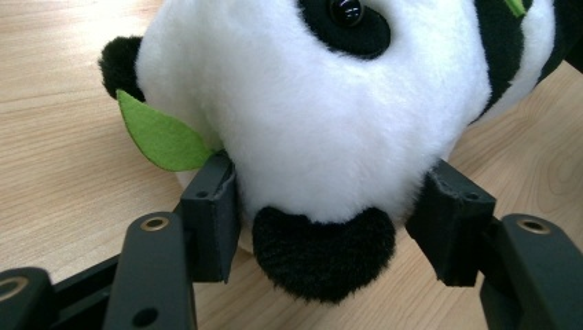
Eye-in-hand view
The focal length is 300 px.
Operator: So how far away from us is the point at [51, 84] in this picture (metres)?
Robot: Approx. 0.150 metres
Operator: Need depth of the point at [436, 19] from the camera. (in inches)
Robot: Approx. 3.6 inches
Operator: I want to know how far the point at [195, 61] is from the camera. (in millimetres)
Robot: Approx. 91 millimetres
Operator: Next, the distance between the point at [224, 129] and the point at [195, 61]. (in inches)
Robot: Approx. 1.0 inches
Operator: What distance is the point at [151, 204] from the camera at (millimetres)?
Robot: Approx. 133 millimetres
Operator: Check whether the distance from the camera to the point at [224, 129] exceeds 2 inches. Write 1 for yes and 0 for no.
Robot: 1
